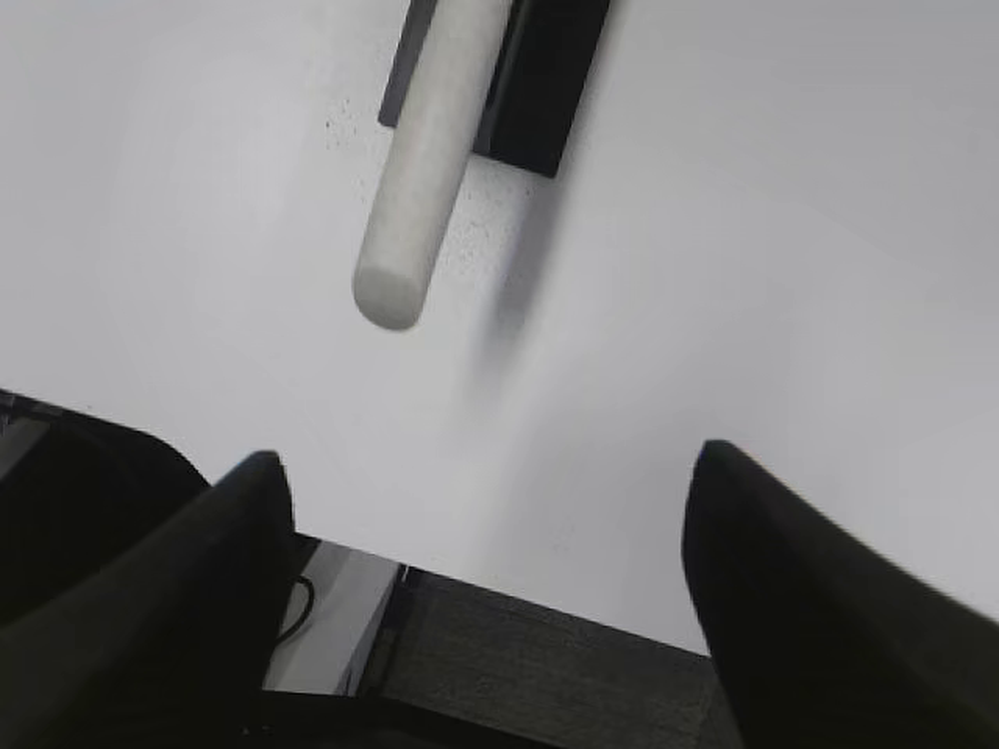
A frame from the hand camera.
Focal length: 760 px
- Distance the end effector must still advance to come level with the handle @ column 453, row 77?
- ~9.5 cm
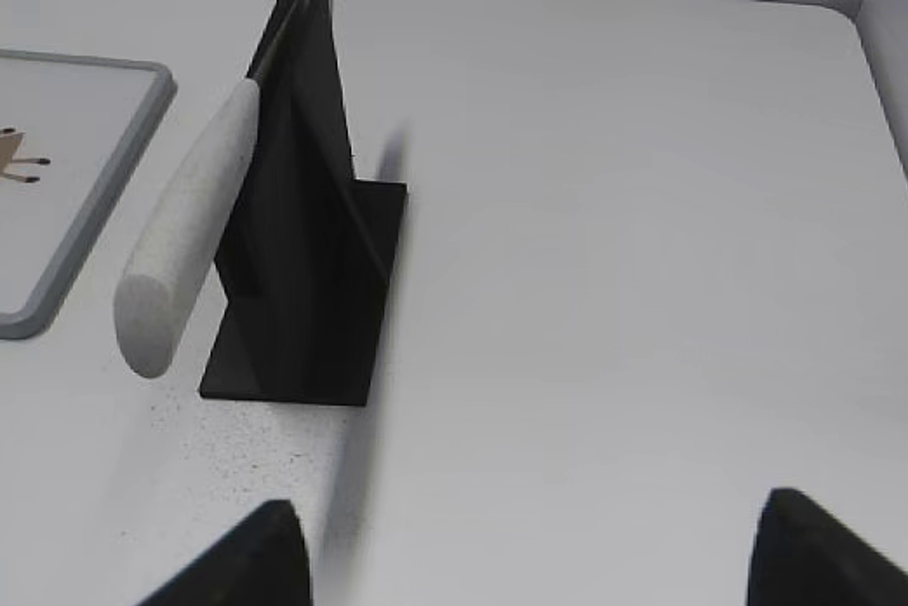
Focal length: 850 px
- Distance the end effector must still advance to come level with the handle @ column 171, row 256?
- ~15.6 cm
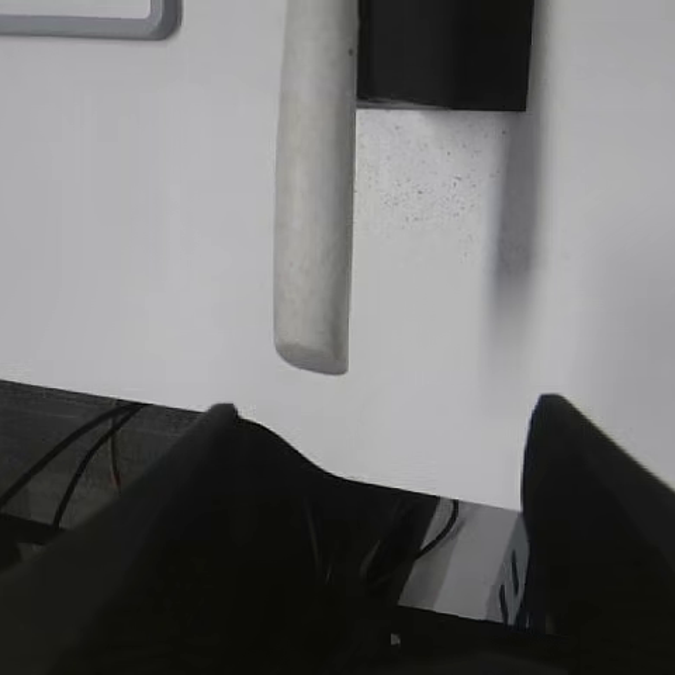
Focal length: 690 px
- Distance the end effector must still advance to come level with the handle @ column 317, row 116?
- ~7.3 cm
